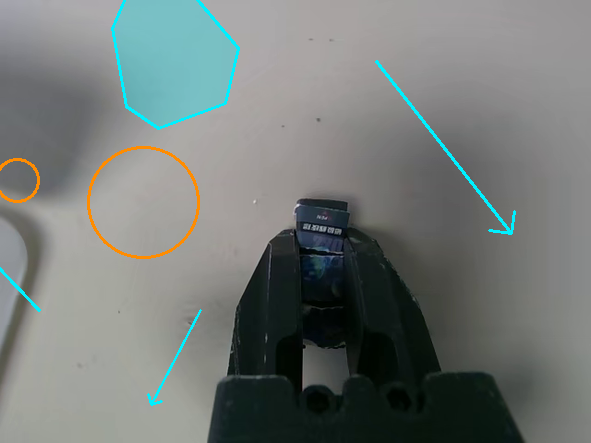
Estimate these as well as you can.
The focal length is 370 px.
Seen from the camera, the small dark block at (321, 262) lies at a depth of 4 in.
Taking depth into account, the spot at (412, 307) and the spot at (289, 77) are 3 in apart.
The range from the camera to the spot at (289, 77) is 5 in.
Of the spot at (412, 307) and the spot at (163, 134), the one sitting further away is the spot at (163, 134).
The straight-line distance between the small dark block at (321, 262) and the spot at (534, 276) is 3 in.
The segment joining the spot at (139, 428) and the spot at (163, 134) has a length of 4 in.
